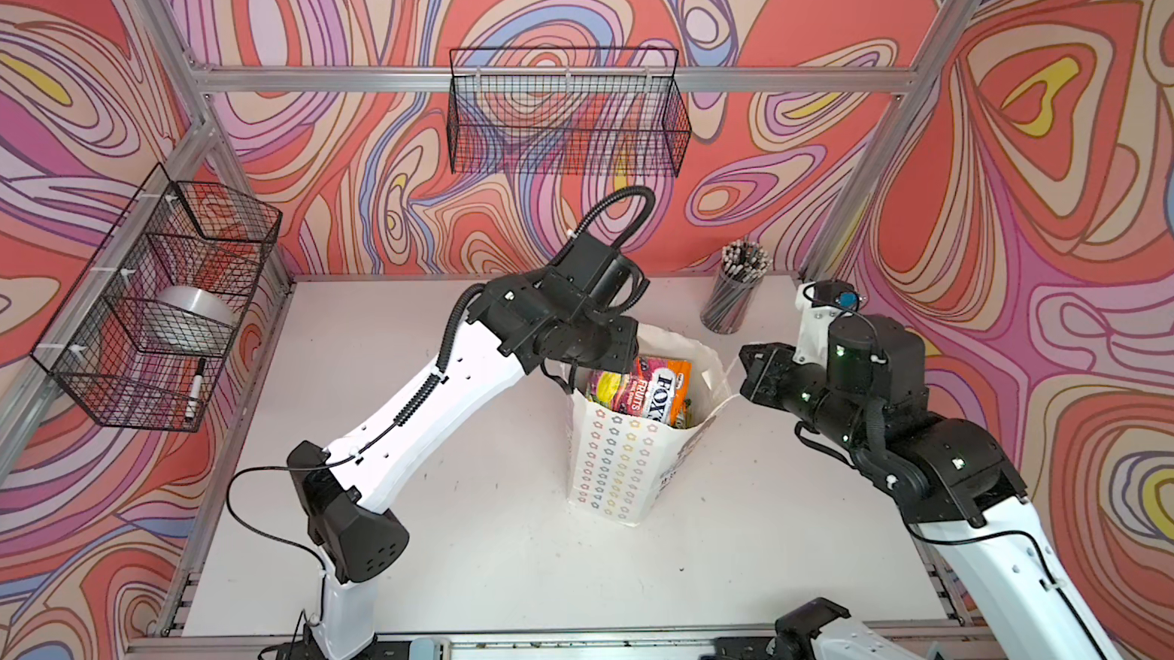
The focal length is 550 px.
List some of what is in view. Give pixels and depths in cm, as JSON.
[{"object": "aluminium frame rail", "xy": [460, 79], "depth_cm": 90.2}, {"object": "cup of striped straws", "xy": [745, 263], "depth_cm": 101.5}]
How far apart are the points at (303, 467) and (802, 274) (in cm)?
119.0
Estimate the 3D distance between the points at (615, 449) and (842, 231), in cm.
78.2
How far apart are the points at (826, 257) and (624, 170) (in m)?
0.511
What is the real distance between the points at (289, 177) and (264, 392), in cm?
42.1
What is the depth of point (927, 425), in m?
0.479
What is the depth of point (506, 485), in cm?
92.6
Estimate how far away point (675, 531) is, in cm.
87.8
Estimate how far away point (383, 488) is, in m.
0.458
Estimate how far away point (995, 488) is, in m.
0.420
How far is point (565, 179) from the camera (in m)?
1.105
